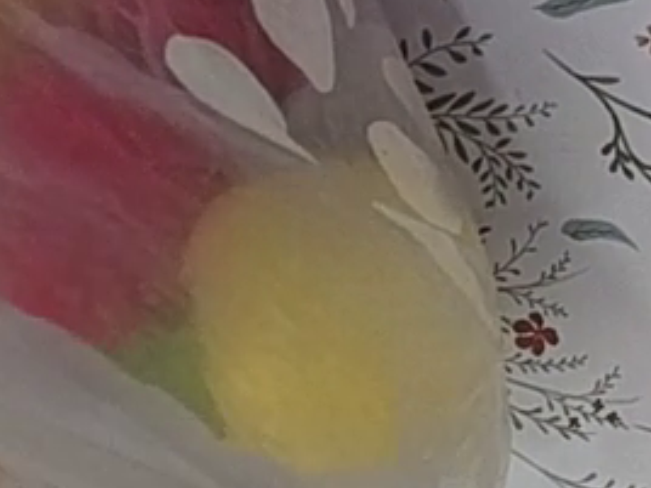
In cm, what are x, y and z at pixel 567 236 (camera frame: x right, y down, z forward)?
(7.6, -0.2, 25.4)

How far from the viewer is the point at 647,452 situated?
24.5 cm

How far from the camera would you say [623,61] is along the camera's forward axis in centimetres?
24.2

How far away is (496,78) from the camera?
0.26 m

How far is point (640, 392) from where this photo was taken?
245 mm

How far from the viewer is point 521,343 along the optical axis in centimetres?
26.4

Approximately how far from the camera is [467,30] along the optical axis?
266 millimetres

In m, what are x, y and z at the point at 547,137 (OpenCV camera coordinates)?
(0.070, -0.034, 0.255)

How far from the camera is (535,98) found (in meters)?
0.26

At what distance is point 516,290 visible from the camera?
0.26 m

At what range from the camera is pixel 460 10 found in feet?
0.87
